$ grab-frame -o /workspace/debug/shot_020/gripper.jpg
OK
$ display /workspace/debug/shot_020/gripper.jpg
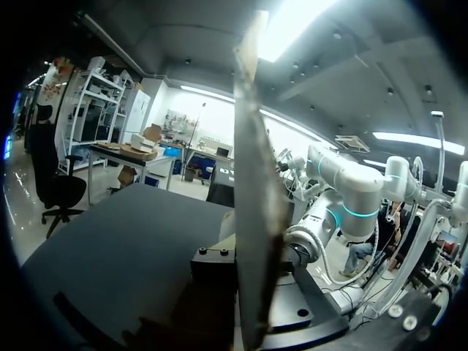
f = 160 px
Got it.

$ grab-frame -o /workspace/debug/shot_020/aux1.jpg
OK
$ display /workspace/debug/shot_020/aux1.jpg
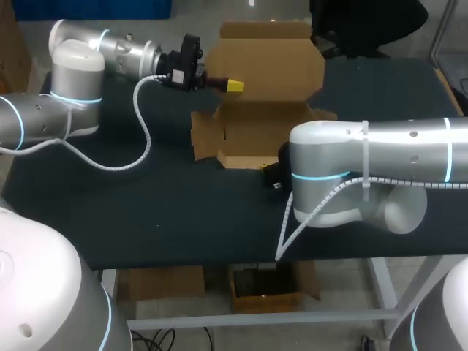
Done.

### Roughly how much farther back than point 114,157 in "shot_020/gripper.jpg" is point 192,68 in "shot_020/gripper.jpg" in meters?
2.5 m

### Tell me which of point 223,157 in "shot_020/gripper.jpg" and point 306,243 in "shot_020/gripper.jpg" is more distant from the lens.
point 223,157 in "shot_020/gripper.jpg"

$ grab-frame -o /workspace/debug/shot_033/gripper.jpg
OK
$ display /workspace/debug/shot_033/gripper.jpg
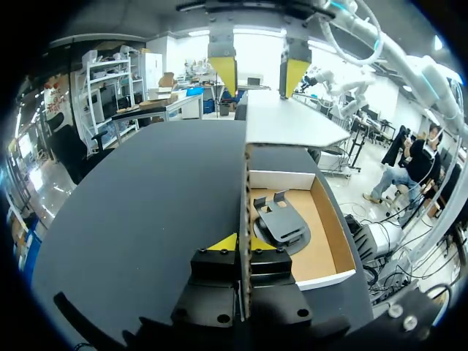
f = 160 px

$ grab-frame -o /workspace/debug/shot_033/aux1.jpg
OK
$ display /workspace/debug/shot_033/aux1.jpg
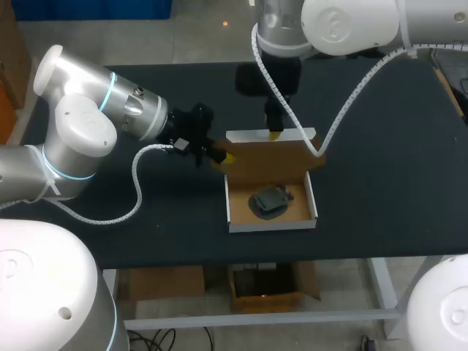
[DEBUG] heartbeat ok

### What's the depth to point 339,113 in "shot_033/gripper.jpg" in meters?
1.4 m

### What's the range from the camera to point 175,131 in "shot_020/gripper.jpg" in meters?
4.3 m

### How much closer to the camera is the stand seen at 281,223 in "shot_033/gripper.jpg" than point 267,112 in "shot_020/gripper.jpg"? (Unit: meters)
4.3 m

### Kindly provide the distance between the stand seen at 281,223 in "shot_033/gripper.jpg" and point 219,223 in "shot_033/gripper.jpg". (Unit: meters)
0.1 m

